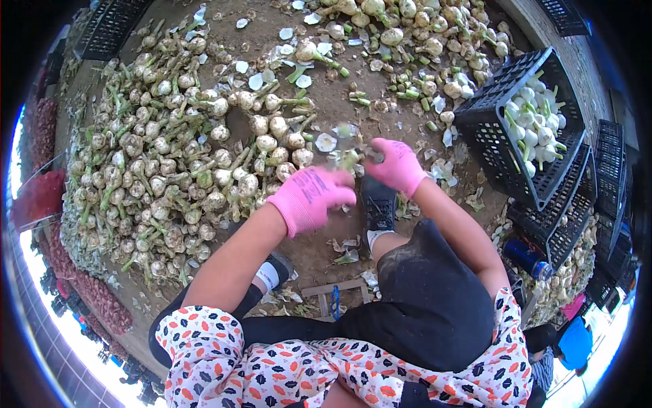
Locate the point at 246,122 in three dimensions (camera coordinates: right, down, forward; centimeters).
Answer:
(-21.5, -23.7, 49.7)

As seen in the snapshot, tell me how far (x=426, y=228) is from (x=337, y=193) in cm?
13.8

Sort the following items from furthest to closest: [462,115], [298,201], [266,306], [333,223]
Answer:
[266,306]
[333,223]
[462,115]
[298,201]

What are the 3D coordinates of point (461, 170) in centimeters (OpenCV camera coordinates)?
(40.3, -12.1, 52.4)

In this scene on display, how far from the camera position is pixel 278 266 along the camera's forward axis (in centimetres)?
59.7

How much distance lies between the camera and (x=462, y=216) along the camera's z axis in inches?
11.76

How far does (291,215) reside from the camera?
0.277 m

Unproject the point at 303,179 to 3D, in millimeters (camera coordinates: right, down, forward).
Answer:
(-31, -43, 287)

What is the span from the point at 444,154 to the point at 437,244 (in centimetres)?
39.2

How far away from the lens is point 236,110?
488mm

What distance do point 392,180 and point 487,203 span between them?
0.460 m

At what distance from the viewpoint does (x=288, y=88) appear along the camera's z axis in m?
0.465

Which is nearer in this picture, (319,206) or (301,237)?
(319,206)

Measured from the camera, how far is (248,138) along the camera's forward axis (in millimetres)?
518

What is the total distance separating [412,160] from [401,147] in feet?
0.098

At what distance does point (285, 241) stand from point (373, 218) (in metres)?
0.286

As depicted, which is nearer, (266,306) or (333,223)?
(333,223)

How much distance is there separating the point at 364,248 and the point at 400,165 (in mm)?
345

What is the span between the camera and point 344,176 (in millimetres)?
292

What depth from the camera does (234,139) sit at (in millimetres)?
525

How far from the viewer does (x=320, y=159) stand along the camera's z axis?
0.545 m

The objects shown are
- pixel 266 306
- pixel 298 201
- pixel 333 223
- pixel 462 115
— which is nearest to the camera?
pixel 298 201

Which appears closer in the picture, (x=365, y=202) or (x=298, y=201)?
(x=298, y=201)
